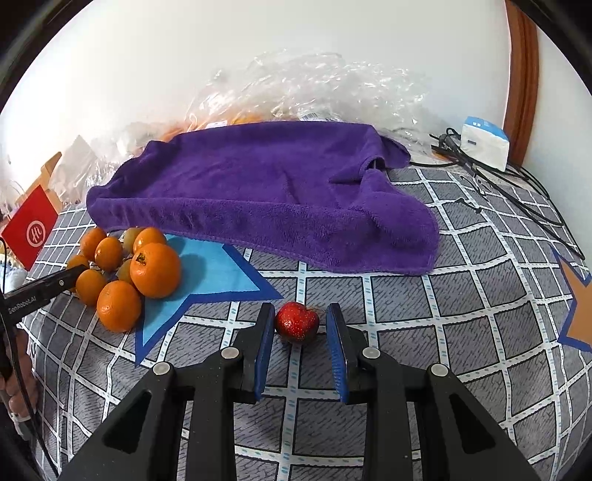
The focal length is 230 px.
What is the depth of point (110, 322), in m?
0.112
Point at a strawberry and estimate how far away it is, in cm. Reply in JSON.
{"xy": [297, 321], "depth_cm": 10.8}
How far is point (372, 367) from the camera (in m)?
0.068
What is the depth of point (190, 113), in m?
0.357
